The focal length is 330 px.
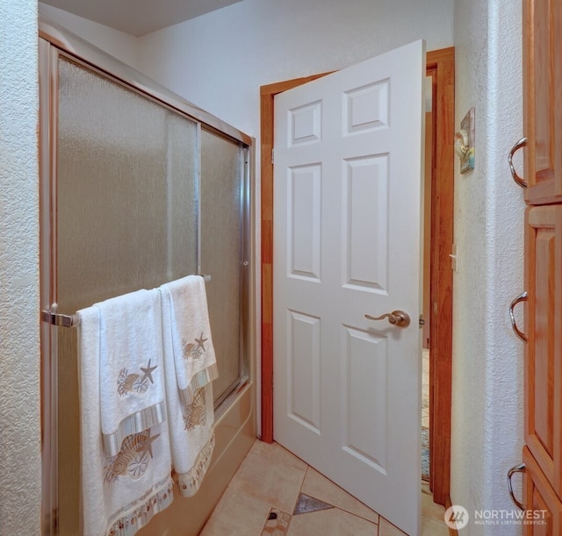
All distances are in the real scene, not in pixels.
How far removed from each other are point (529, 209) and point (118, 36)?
2.31 meters

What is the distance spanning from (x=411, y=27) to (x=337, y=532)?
206cm

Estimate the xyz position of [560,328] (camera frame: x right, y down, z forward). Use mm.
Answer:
(464, 101, 548)

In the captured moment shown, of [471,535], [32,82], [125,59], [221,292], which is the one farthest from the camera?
[125,59]

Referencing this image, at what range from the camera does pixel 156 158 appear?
3.62 feet

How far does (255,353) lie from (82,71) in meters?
1.41

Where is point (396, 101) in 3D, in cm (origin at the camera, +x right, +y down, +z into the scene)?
(43, -62, 123)

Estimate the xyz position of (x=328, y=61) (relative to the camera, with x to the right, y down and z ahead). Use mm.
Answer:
(226, -975, 1560)

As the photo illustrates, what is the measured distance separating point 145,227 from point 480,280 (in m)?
1.02

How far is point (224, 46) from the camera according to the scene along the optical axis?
5.90 feet

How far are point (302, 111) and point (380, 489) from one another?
5.51 ft

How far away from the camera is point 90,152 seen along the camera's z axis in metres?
0.87

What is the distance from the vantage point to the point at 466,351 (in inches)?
43.3

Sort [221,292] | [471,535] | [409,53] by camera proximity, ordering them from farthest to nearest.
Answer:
[221,292], [409,53], [471,535]

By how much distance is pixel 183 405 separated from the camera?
1017 mm

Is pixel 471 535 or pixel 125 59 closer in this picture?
pixel 471 535

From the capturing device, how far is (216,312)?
4.97ft

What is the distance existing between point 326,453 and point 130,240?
1.28 m

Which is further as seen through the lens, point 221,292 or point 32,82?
point 221,292

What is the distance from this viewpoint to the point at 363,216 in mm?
1354

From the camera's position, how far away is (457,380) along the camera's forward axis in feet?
4.11

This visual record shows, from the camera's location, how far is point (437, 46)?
1340 mm
